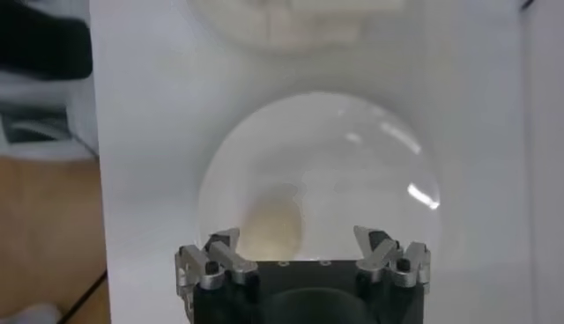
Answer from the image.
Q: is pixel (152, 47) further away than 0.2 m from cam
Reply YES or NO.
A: YES
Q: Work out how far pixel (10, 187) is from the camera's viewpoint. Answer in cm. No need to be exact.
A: About 102 cm
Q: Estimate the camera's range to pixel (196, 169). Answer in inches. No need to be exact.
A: About 14 in
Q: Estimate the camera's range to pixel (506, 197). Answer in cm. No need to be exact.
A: About 42 cm
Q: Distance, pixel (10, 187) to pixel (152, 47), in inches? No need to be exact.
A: About 42 in
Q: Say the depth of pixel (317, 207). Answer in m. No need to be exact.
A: About 0.38 m
